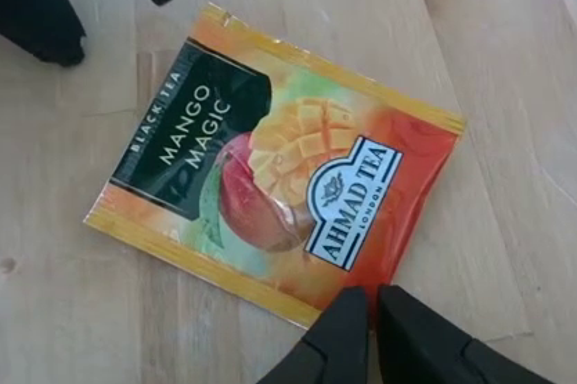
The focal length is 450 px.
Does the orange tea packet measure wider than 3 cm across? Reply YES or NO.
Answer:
YES
